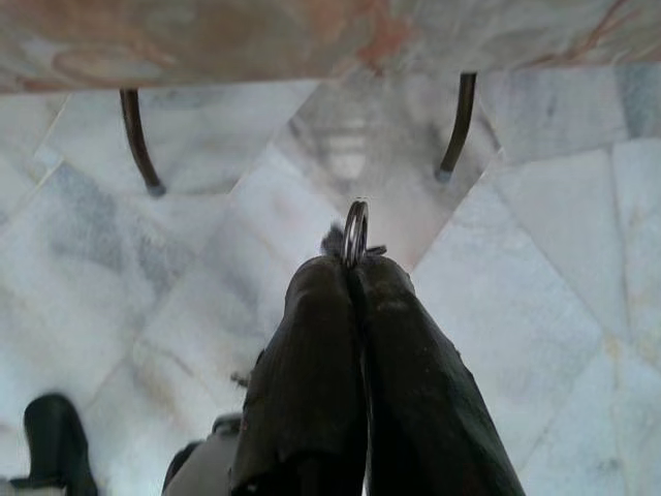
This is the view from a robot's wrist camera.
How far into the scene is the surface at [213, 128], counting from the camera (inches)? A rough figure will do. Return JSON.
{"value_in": 27}
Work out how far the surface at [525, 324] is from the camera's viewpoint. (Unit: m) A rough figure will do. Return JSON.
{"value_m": 0.69}
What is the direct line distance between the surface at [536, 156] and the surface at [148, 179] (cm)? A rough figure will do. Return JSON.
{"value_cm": 65}
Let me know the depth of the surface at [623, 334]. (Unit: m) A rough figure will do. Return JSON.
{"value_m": 0.71}
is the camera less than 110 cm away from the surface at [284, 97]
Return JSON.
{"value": true}
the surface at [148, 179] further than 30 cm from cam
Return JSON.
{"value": true}
